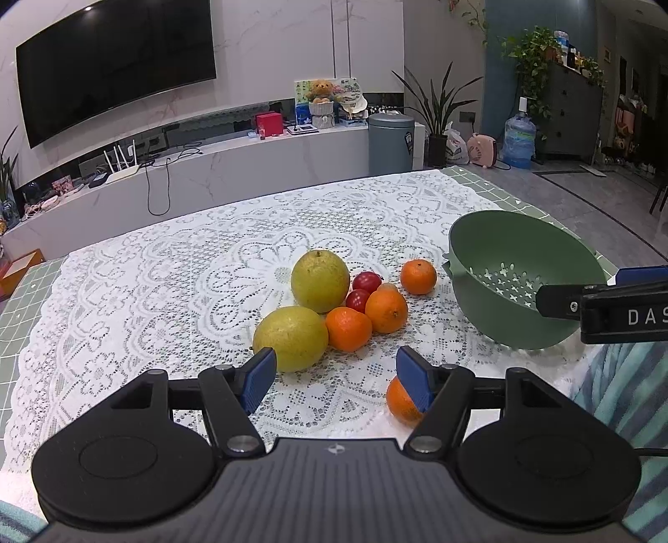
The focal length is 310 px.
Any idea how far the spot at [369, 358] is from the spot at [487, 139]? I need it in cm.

~216.8cm

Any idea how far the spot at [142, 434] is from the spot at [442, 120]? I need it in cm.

~219.3cm

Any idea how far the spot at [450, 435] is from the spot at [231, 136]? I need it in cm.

~187.8cm

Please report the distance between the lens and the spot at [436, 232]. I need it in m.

Depth: 0.478m.

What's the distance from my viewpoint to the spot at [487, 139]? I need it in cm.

It's roughly 186.8cm from the lens.

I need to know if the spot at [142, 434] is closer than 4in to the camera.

Yes.

